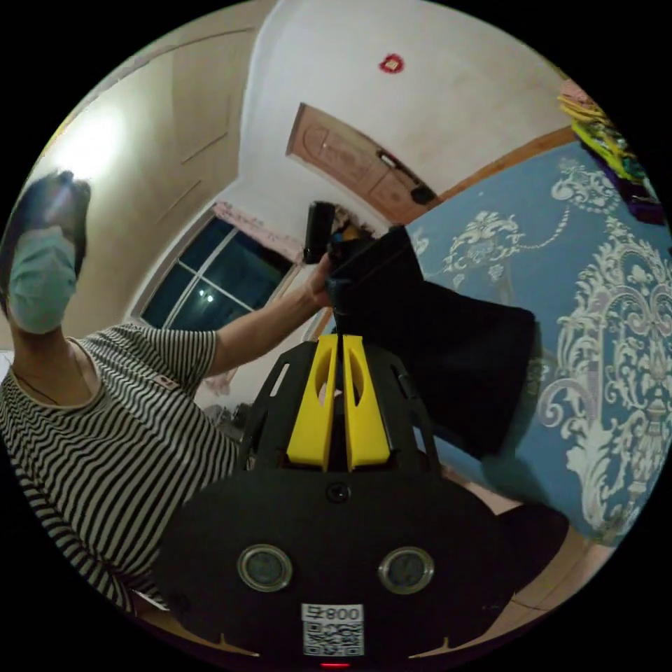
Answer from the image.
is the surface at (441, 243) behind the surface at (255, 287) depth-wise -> no
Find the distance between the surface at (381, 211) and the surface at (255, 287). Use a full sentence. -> The 3D distance between the surface at (381, 211) and the surface at (255, 287) comes to 2.45 meters.
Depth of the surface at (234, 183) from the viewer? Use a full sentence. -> Seen from the camera, the surface at (234, 183) lies at a depth of 2.67 meters.
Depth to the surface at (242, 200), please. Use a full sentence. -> The image puts the surface at (242, 200) at a depth of 2.84 meters.
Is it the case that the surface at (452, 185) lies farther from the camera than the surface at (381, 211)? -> no
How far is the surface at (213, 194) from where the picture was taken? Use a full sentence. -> The distance between the lens and the surface at (213, 194) is 2.63 meters.
